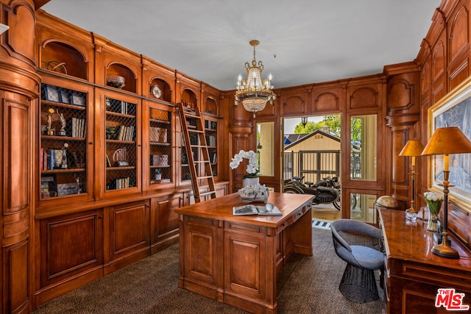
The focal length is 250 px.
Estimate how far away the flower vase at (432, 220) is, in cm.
207.8
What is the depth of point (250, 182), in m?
4.746
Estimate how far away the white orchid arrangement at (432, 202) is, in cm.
202.0
